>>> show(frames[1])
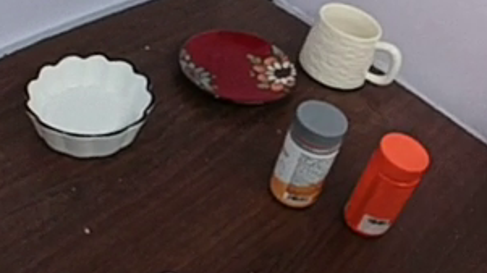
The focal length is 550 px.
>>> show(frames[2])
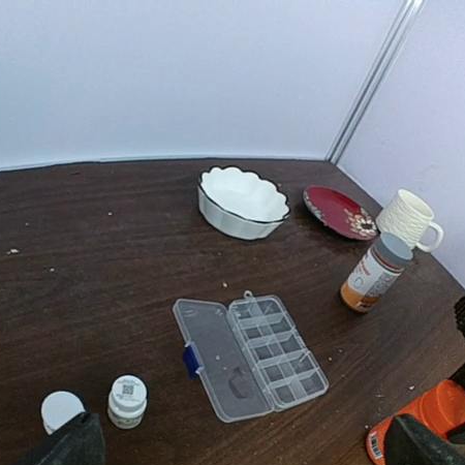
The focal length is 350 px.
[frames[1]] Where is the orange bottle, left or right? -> right
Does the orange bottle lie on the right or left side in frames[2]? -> right
